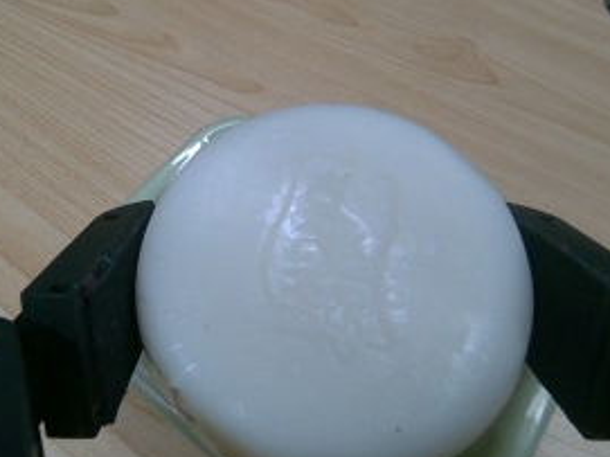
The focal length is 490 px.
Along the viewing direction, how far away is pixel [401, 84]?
~21cm
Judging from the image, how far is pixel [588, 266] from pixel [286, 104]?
~15cm
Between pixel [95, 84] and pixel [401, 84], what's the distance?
~13cm
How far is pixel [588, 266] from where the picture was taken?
~7cm
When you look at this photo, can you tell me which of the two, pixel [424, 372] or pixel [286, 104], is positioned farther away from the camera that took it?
Pixel [286, 104]
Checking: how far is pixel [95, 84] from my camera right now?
~20cm
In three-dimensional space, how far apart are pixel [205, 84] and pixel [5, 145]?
~8cm
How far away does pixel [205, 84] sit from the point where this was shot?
~20cm
